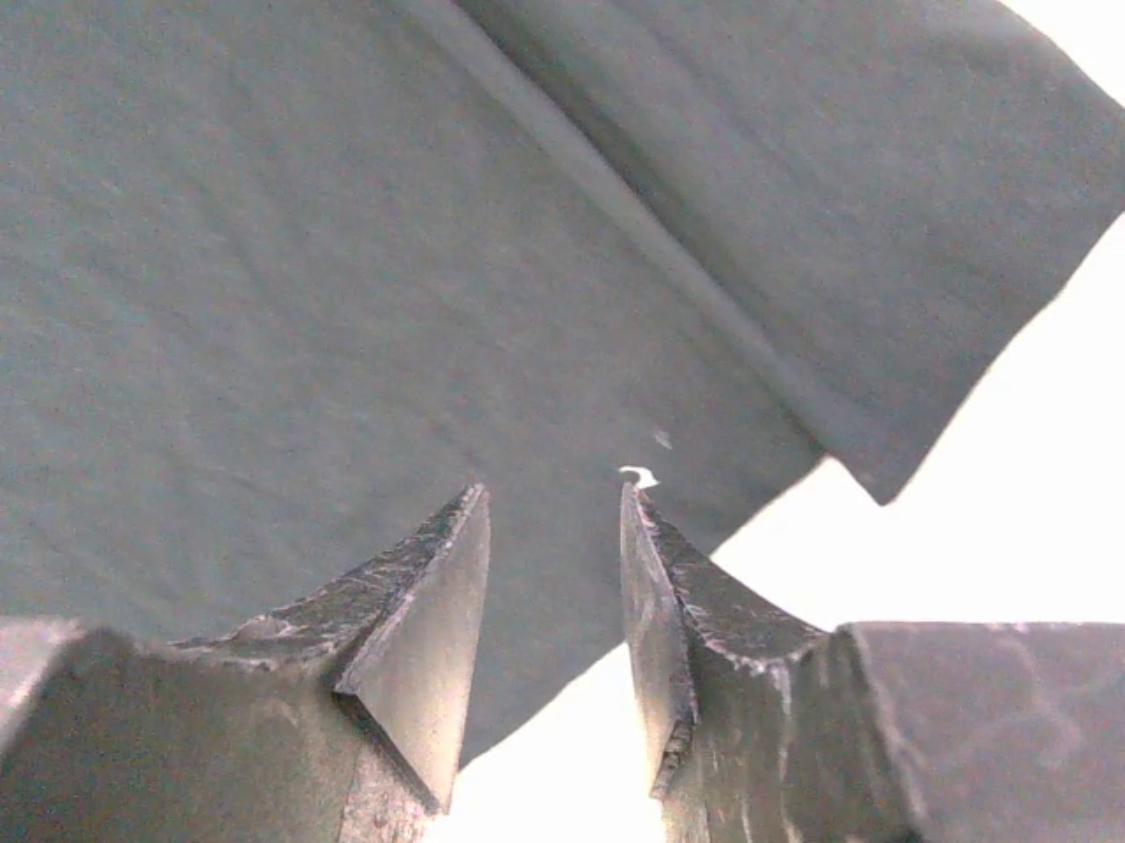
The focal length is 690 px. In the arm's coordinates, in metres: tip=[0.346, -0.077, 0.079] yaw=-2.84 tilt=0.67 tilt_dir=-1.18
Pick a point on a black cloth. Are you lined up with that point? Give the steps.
Black cloth: at (348, 259)
Going straight down, the gripper lands at: (577, 434)
Gap right in the image ≈ -0.067 m
Gap up in the image ≈ 0.052 m
Image right, in the arm's axes = (cos(yaw), sin(yaw)) = (cos(-2.84), sin(-2.84)) = (-0.955, -0.297)
Image up, in the arm's axes = (-sin(yaw), cos(yaw)) = (0.297, -0.955)
Move = gap right × image right + gap up × image up = -0.067 × (-0.955, -0.297) + 0.052 × (0.297, -0.955) = (0.079, -0.030) m
New position = tip + move = (0.346, -0.077) + (0.079, -0.030) = (0.425, -0.107) m
Length of the move = √(0.079² + (-0.030)²) = 0.085 m
Lined up (within 0.02 m)? 0.085 ≥ 0.02, so no
